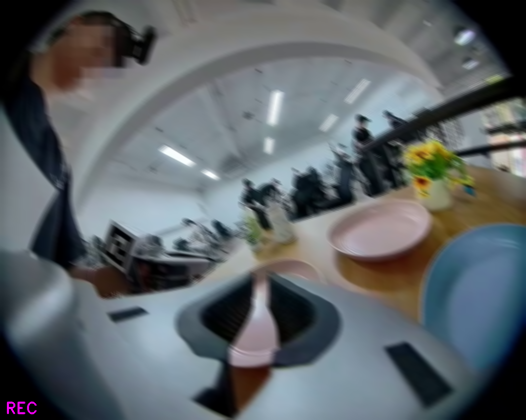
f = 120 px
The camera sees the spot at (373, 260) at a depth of 17 centimetres.
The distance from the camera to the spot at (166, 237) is 293 centimetres.
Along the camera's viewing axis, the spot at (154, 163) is 264 centimetres out.
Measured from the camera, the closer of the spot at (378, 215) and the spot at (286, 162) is the spot at (378, 215).
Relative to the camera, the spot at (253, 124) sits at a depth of 364 centimetres.
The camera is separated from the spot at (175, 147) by 275 centimetres.
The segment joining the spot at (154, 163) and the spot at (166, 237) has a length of 209 centimetres.
